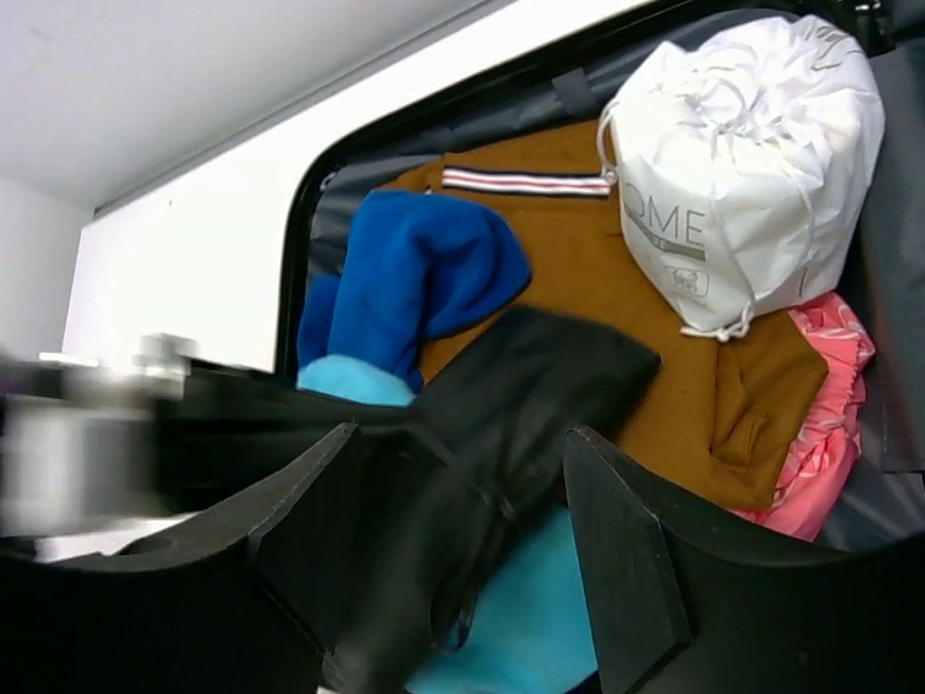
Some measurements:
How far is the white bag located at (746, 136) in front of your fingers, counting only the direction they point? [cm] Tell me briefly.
The white bag: 16.1 centimetres.
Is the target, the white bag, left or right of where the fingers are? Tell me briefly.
Confirmed: right.
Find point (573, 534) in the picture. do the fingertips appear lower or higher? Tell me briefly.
In the picture, the fingertips appear higher than point (573, 534).
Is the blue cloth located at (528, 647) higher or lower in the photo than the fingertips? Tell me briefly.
In the photo, the blue cloth located at (528, 647) appears lower than the fingertips.
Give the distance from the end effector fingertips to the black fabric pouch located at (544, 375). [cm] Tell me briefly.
About 17.5 centimetres.
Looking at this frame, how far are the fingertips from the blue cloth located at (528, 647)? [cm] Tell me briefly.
20.6 centimetres away.
